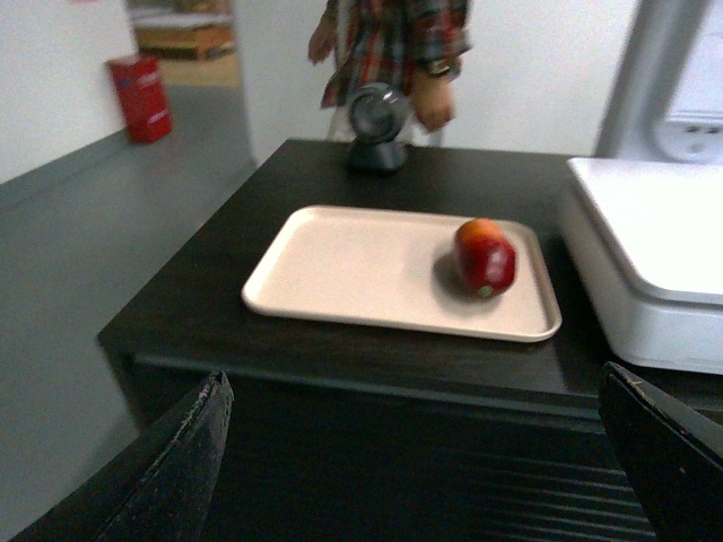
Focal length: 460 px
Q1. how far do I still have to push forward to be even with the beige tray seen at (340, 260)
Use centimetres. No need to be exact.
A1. 38

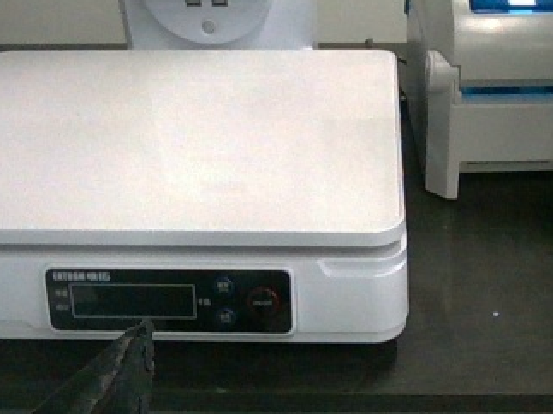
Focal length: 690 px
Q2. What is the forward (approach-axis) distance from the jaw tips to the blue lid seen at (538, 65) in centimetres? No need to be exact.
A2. 39

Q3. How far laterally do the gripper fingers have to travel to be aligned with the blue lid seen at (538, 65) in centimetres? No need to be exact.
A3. 11 right

